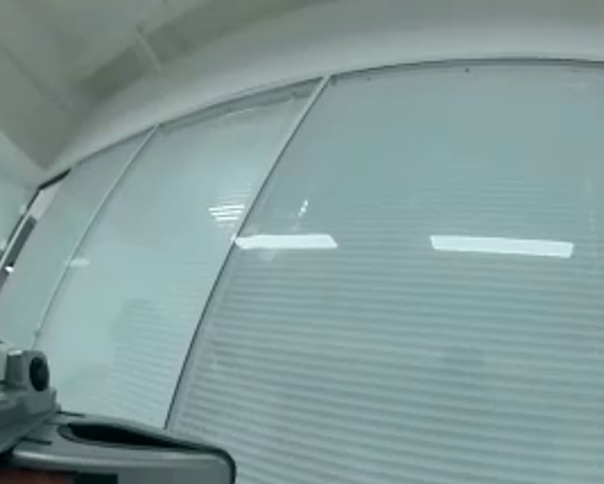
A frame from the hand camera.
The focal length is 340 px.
Is the surface at (358, 59) in excess of 700 millimetres from the lens? Answer yes or no.
=> Yes.
Tell me which of the surface at (333, 387) and the surface at (344, 41) sits nearer to the lens. Reply in plain English.
=> Between the surface at (333, 387) and the surface at (344, 41), the one closer to the camera is the surface at (333, 387).
Give the 3D distance separating the surface at (333, 387) and the surface at (410, 139). In millimetres, please. Reply in plain English.
=> Taking depth into account, the surface at (333, 387) and the surface at (410, 139) are 695 millimetres apart.
Please determine how far apart the surface at (263, 480) and the surface at (564, 16) are. In millimetres, please. Reply in plain English.
=> The vector from the surface at (263, 480) to the surface at (564, 16) has a length of 1889 millimetres.
Which is further into the scene, the surface at (410, 139) or the surface at (308, 118)? Reply in plain English.
=> Of the surface at (410, 139) and the surface at (308, 118), the more remote from the camera is the surface at (308, 118).
Which sits further from the lens, the surface at (263, 480) or the surface at (564, 16)? Reply in plain English.
=> Of the surface at (564, 16) and the surface at (263, 480), the camera is farther from the surface at (564, 16).
I want to know how far the surface at (308, 118) is from the surface at (344, 41). In millimetres, please. Reply in plain English.
=> The vector from the surface at (308, 118) to the surface at (344, 41) has a length of 599 millimetres.
